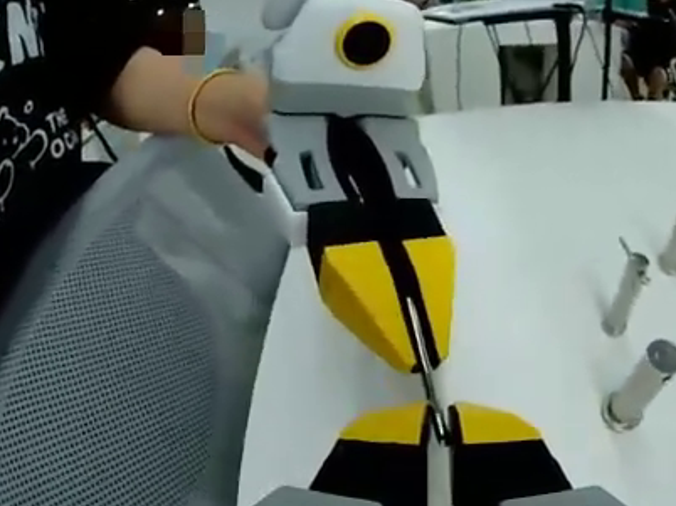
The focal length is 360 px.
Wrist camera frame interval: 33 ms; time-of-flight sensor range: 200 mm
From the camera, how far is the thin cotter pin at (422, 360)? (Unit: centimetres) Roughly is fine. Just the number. 11
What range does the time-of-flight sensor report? 200 mm
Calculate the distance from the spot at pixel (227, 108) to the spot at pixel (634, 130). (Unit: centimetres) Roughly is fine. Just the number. 51
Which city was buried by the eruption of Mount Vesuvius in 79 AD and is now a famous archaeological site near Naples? The city was Pompeii.
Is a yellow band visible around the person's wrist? Yes, a yellow band is visible around the wrist.
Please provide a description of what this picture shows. Yellow-and-black gripper jaws at the bottom of the view meet a thin metal piece that extends from a second yellow-and-black-tipped device above a white table, with a person's arm and metal cylinders nearby.
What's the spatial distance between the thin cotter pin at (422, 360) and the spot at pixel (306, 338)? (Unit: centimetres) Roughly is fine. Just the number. 16
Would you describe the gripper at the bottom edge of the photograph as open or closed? Nearly closed
